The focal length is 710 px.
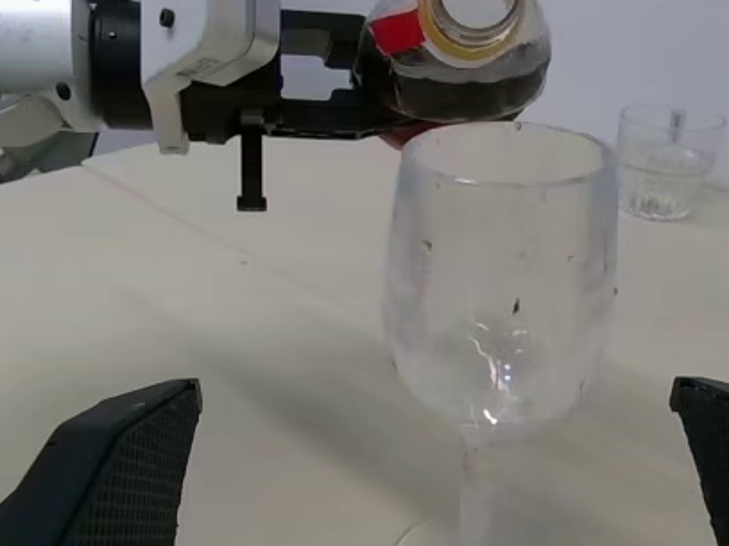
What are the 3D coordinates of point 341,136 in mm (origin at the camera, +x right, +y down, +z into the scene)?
(-10, -54, 291)

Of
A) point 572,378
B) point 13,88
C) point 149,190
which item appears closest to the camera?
point 572,378

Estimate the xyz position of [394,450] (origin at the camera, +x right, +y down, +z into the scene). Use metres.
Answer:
(0.015, 0.089, 0.347)

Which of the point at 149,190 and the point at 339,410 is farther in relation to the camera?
the point at 149,190

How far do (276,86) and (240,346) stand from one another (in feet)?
0.66

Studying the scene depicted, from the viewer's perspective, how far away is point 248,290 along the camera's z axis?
0.49m

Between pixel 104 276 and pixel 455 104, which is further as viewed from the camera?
pixel 104 276

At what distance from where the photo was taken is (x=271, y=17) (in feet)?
0.72

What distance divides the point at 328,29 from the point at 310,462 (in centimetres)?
19.6

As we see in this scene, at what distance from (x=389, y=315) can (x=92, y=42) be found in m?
0.15

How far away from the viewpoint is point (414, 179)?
0.19 m

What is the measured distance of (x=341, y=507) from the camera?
0.31 metres

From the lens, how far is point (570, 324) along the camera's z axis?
0.19m

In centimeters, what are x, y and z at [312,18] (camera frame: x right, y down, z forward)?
(-2.0, -9.7, 28.1)

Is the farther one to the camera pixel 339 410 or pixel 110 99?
pixel 339 410

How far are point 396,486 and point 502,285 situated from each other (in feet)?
0.56

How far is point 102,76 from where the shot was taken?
26.0 centimetres

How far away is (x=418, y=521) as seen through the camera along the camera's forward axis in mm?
305

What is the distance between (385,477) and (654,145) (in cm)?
39.4

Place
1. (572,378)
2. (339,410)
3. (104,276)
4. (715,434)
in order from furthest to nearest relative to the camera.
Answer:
(104,276) → (339,410) → (572,378) → (715,434)

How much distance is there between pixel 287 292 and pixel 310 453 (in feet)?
0.54

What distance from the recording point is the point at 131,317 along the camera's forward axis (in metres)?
0.46

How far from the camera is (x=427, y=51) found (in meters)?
0.24
